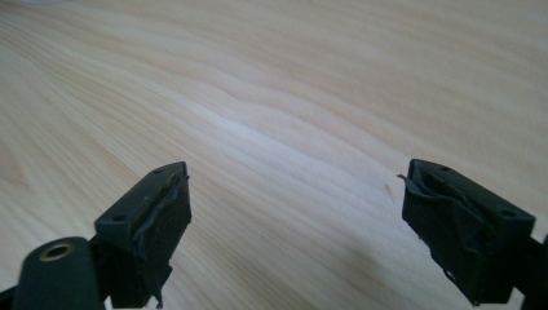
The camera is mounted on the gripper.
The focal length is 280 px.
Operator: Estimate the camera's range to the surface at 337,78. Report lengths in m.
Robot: It's about 0.175m away.
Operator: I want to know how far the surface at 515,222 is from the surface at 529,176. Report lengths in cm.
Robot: approx 10.6cm
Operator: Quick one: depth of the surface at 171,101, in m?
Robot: I'd estimate 0.169m.
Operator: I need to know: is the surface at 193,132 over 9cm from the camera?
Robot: Yes.
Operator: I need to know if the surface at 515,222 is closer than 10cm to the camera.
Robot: Yes.
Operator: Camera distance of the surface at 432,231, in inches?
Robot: 3.1in from the camera.
